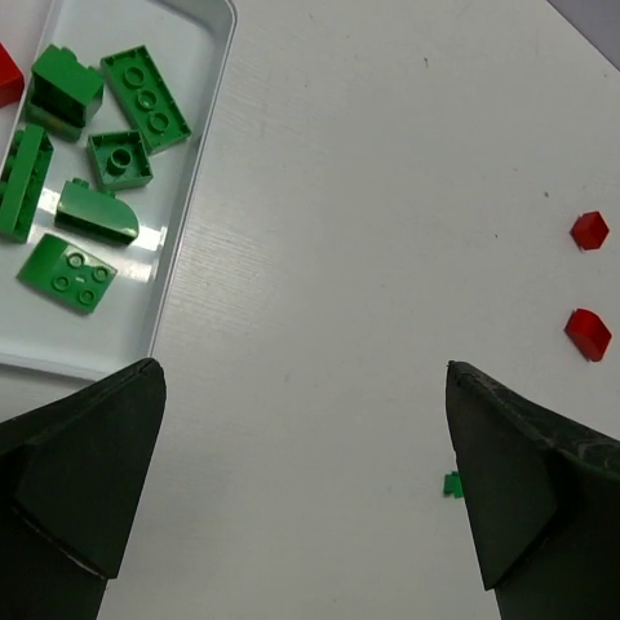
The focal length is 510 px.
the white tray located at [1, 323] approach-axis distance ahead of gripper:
0.11 metres
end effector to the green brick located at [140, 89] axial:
0.25 metres
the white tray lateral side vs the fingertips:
left
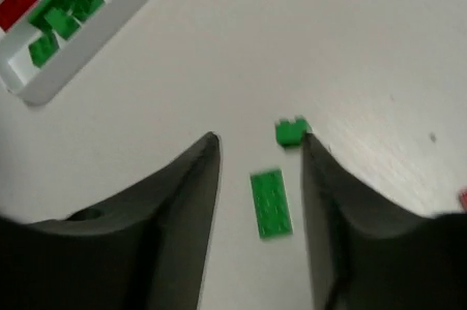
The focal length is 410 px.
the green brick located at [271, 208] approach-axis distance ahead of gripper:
0.08 metres
